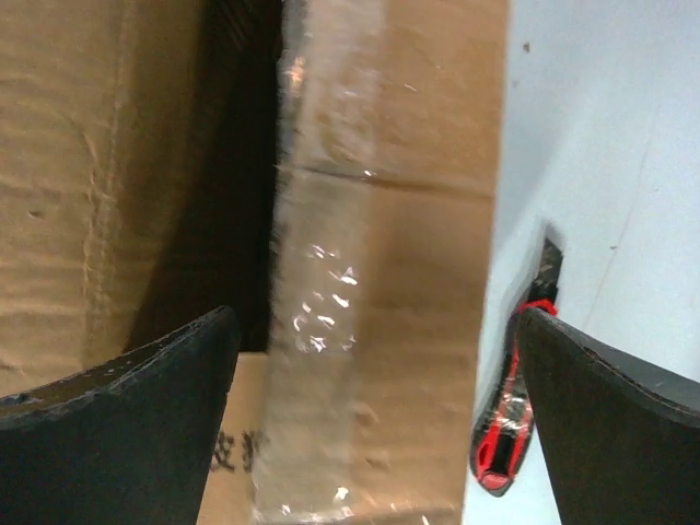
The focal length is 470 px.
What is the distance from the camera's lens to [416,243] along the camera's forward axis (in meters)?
0.139

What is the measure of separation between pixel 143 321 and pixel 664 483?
0.524ft

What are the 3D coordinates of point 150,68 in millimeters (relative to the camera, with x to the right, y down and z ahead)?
(-68, -67, 165)

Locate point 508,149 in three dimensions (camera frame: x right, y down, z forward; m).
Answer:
(0.121, -0.086, 0.352)

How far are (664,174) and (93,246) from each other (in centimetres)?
37.9

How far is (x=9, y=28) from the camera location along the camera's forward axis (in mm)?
141

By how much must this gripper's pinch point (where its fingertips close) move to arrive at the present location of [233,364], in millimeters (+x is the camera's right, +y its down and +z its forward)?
(-45, 14, 1)

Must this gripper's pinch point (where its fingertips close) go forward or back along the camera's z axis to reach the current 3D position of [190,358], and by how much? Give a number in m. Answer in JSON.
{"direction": "back", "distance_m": 0.033}

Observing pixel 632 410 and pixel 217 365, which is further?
pixel 217 365

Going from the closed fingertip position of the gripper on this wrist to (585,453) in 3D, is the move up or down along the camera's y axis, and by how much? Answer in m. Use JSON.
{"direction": "down", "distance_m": 0.023}

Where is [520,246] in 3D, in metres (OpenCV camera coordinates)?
(0.129, -0.012, 0.350)

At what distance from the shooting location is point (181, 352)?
112 mm

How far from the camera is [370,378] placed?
138mm

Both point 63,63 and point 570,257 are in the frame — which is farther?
point 570,257

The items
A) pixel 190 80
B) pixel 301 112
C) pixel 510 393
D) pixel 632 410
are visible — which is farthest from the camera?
pixel 510 393

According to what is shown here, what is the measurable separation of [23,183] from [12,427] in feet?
0.365

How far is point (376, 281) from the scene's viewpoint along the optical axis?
13.6 cm

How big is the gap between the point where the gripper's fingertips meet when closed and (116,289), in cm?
8.9

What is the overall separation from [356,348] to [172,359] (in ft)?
0.168

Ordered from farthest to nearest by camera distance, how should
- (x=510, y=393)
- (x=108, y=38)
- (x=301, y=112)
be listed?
(x=510, y=393) → (x=108, y=38) → (x=301, y=112)

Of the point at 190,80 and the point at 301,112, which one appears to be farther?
the point at 190,80

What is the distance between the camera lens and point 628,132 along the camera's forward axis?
1.137ft

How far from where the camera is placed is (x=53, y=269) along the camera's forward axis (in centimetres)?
15.5

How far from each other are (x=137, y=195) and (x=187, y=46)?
5.8 centimetres

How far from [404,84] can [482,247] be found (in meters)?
0.055

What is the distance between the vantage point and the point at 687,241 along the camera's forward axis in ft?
1.124

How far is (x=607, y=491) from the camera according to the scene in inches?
3.48
